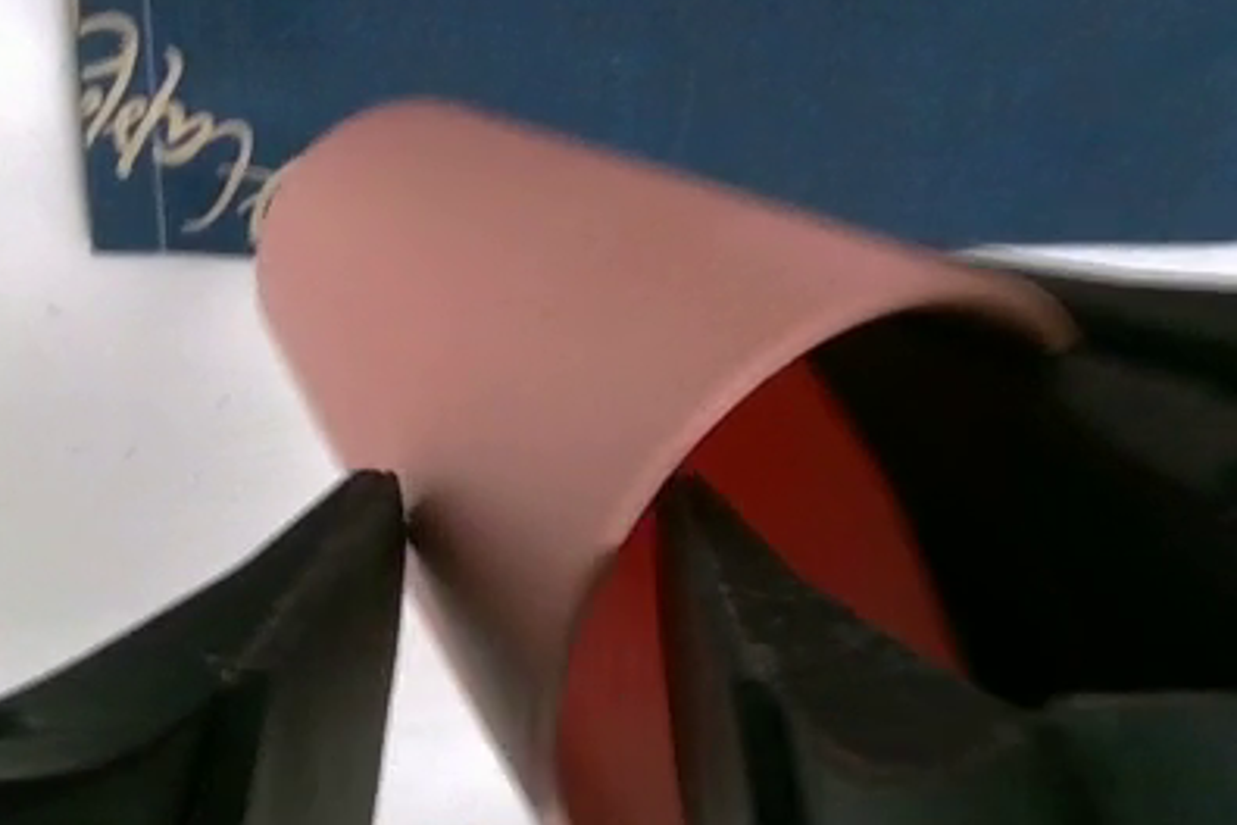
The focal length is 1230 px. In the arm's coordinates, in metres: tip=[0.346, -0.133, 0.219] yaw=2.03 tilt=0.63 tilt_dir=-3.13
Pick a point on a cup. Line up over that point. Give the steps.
Cup: at (538, 345)
Spot straight below the gripper: (529, 494)
Offset right in the picture ~ 0.002 m
Offset up in the picture ~ 0.019 m
Picture right, in the arm's axes = (cos(yaw), sin(yaw)) = (cos(2.03), sin(2.03)) = (-0.443, 0.896)
Picture up, in the arm's axes = (-sin(yaw), cos(yaw)) = (-0.896, -0.443)
Move = offset right * picture right + offset up * picture up = 0.002 * (-0.443, 0.896) + 0.019 * (-0.896, -0.443) = (-0.018, -0.007) m
Target = tip + move = (0.346, -0.133) + (-0.018, -0.007) = (0.328, -0.140) m
Distance to move = sqrt((-0.018)**2 + (-0.007)**2) = 0.019 m
Lined up before moving (within 0.02 m)? 0.019 < 0.02, so yes
